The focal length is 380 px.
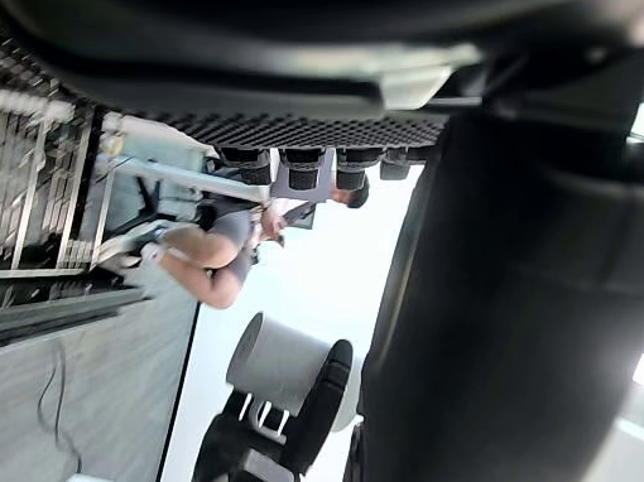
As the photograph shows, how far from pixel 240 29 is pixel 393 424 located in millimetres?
63

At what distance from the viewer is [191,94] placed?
0.055 meters

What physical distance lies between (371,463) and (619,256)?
5.2cm

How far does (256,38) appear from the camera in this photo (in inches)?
1.80

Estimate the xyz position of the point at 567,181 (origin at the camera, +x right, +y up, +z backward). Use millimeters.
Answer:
(28, 7, -43)

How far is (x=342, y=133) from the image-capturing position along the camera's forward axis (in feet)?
0.257

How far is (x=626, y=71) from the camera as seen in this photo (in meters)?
0.045

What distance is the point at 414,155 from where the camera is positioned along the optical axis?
0.134 metres

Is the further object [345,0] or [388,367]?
[388,367]

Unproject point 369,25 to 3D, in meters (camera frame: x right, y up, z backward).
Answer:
(0.006, 0.025, -0.044)

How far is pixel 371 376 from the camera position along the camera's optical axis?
0.230 ft

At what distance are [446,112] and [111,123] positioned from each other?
71.7 centimetres

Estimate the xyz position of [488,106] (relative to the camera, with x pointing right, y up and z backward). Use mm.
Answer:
(23, 19, -52)

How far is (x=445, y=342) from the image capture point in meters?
0.055

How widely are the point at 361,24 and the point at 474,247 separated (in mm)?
31

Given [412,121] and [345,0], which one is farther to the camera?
[412,121]

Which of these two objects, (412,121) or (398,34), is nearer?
(398,34)

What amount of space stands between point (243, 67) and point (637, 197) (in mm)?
49

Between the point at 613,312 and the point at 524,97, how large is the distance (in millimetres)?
29

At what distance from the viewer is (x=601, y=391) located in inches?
1.89

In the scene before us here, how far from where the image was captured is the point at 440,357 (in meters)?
0.056
